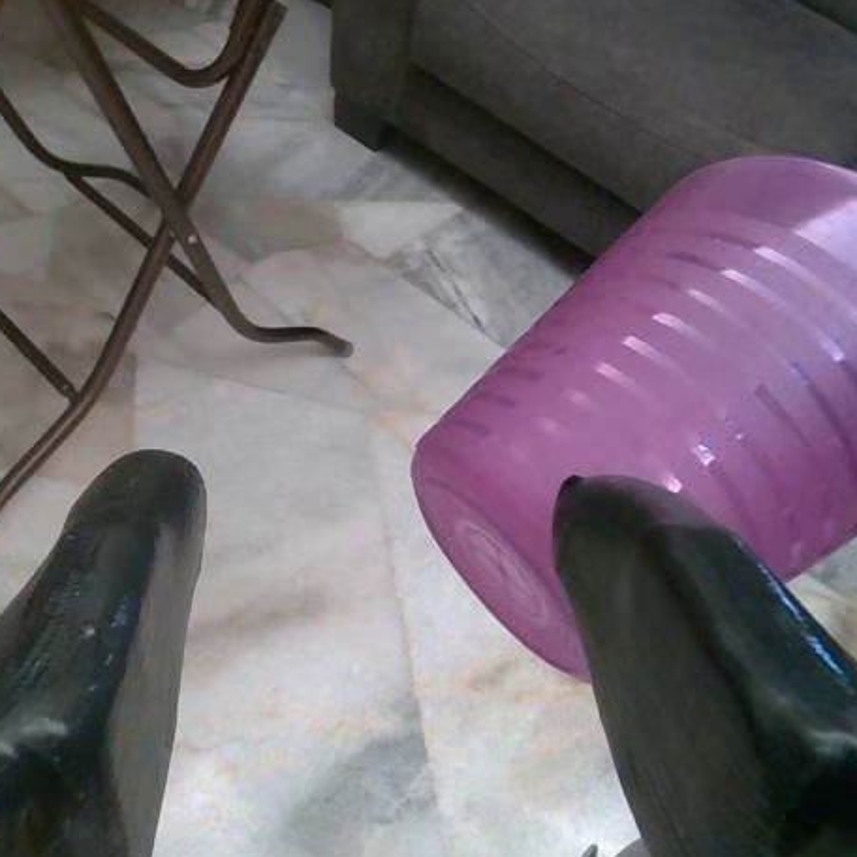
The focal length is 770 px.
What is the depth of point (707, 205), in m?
0.137
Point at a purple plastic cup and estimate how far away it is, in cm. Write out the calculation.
Position in the image: (720, 365)
Edge pixels: (581, 280), (834, 548)
Size in the image = √((834 − 581)² + (548 − 280)²) = 369 px
Actual size ≈ 6.2 cm
Depth = focal length × actual size / size in the image = 770 × 6.2 / 369 = 12.9 cm
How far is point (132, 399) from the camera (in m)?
1.015
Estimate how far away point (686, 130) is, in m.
0.991
